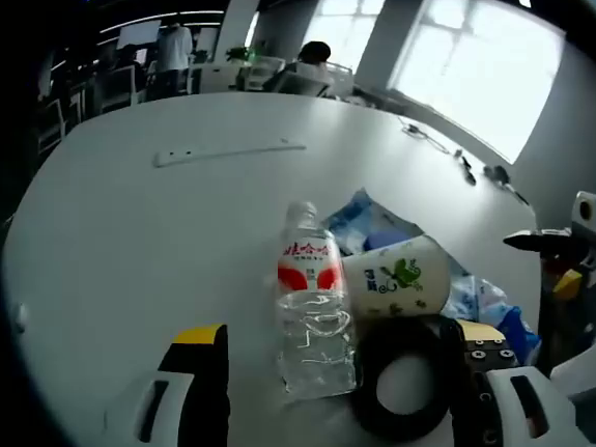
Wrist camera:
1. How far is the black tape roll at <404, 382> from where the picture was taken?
135 millimetres
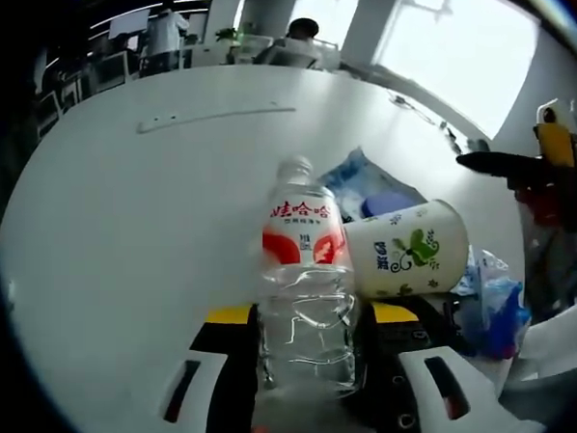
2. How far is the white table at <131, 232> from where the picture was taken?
142 millimetres
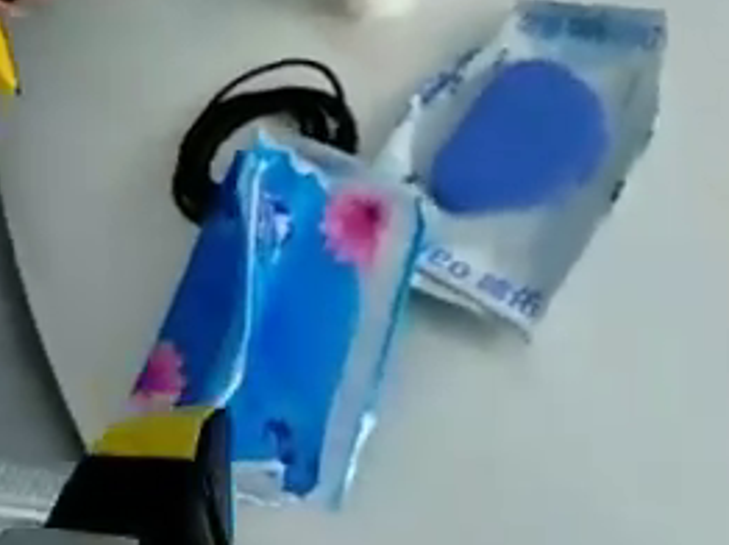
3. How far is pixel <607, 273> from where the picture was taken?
240 millimetres
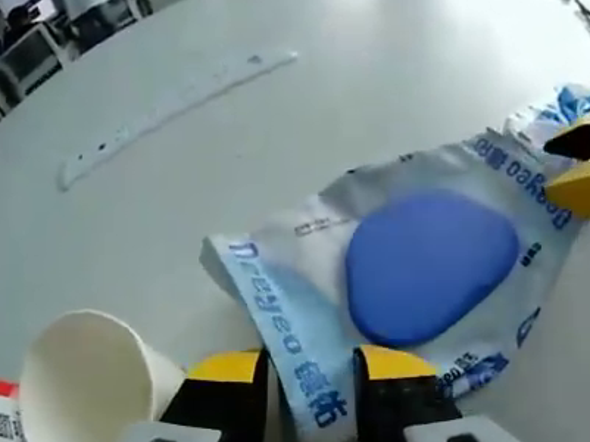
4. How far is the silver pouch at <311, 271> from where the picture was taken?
153 millimetres
